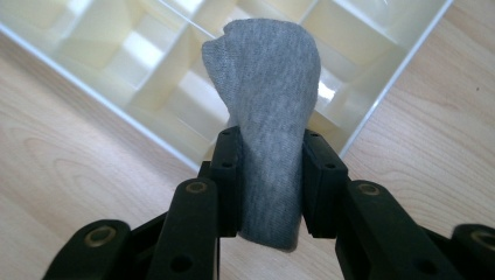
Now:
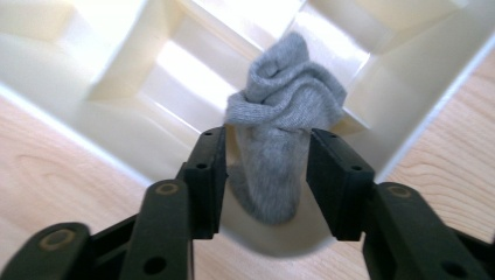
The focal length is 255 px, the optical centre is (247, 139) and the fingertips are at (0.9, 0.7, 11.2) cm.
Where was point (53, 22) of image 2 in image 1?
[104, 56]
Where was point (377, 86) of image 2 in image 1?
[347, 101]
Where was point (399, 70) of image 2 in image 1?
[361, 89]
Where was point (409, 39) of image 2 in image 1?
[367, 68]
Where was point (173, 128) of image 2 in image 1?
[188, 136]
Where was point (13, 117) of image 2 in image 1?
[57, 127]
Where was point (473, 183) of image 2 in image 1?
[439, 189]
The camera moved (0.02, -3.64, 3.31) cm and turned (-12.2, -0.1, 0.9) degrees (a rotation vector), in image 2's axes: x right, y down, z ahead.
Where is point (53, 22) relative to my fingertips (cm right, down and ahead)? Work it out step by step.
Match in image 1: (104, 56)
Lens distortion: small
Without the rotation = (104, 56) rotated by (12.2, 0.1, -0.9) degrees = (89, -7)
Shift in x = 89 − 53 = 36 px
Pixels from centre = 89 − 247 = -158 px
Depth = (focal length × move right − pixels from centre × move ahead) ÷ shift = (255 × 0.02 − (-158) × 3.31) ÷ 36 = (5.1 − (-522.98)) ÷ 36 = 528.08 ÷ 36 = 14.7 cm
Right of the camera = (x − centre x) × depth ÷ focal length = (53 − 247) × 14.7 ÷ 255 = -11.2 cm
Down from the camera = (y − centre y) × depth ÷ focal length = (22 − 139) × 14.7 ÷ 255 = -6.7 cm
Offset = (right, down, depth) − fingertips = (-11.2, -6.7, 14.7) − (0.9, 0.7, 11.2) = (-12.1, -7.4, 3.5) cm
Between the fingers? no
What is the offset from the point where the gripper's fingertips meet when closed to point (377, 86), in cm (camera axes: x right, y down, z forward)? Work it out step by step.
Match in image 1: (347, 101)
Lens distortion: small
Without the rotation = (347, 101) rotated by (12.2, 0.1, -0.9) degrees = (352, 41)
Shift in y = 41 − 86 = -45 px
Pixels from centre = 41 − 139 = -98 px
Depth = (focal length × move down − pixels from centre × move ahead) ÷ shift = (255 × (-3.64) − (-98) × 3.31) ÷ (-45) = (-928.2 − (-324.38)) ÷ (-45) = -603.82 ÷ (-45) = 13.4 cm
Right of the camera = (x − centre x) × depth ÷ focal length = (377 − 247) × 13.4 ÷ 255 = 6.8 cm
Down from the camera = (y − centre y) × depth ÷ focal length = (86 − 139) × 13.4 ÷ 255 = -2.8 cm
Offset = (right, down, depth) − fingertips = (6.8, -2.8, 13.4) − (0.9, 0.7, 11.2) = (5.9, -3.5, 2.2) cm
Between the fingers? no
